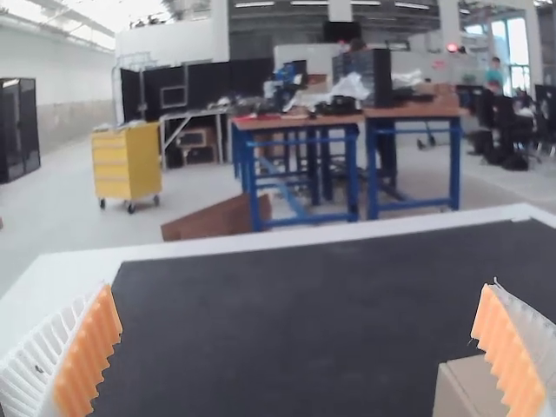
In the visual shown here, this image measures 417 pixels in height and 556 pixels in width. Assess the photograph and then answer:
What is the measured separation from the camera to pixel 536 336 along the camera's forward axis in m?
0.10

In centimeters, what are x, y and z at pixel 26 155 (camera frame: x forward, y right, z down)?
(595.0, -404.5, -92.0)

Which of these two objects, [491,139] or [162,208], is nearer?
[162,208]

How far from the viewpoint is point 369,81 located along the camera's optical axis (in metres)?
2.98

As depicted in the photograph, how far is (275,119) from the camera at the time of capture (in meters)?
2.95

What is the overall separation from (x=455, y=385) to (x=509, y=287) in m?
0.44

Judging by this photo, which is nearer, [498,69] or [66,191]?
[66,191]

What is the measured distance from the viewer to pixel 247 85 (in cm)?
700.0

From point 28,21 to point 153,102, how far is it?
2679 mm

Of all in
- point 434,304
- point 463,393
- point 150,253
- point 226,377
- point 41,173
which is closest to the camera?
point 463,393

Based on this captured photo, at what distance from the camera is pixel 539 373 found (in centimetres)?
8.7

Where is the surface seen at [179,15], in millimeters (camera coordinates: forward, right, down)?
(6802, -1915, -3216)

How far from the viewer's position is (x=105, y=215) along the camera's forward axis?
4.44 metres

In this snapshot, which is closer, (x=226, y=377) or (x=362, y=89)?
(x=226, y=377)

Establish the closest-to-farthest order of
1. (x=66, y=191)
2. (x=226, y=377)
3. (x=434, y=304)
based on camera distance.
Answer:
(x=226, y=377), (x=434, y=304), (x=66, y=191)

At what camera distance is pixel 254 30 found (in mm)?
6829

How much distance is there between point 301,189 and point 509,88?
174.48 inches

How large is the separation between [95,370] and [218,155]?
714.8 centimetres

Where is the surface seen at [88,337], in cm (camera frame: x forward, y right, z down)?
(10.4, -5.2, 3.0)

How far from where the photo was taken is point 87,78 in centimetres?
704.2

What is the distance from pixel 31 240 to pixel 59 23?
174.94 inches

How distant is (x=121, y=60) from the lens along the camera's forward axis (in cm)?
693.7

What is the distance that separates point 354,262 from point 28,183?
22.455 ft
